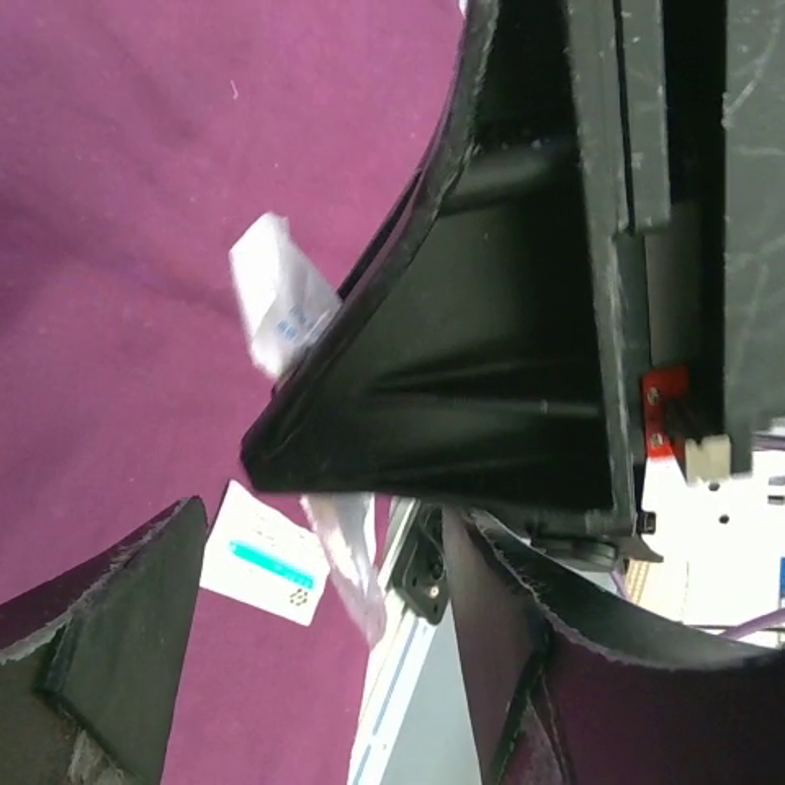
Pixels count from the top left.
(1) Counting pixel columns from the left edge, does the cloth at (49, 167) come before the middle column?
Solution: Yes
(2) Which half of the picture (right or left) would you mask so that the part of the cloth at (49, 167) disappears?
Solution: Left
